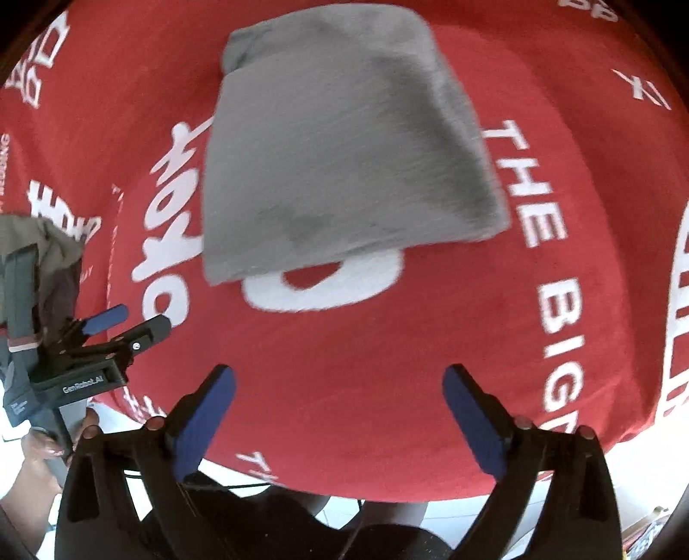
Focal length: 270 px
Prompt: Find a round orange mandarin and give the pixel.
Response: This photo doesn't show any round orange mandarin.

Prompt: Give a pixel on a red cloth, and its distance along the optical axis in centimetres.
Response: (x=387, y=353), 16 centimeters

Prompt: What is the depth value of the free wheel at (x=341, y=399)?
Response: I can't find the free wheel in this picture.

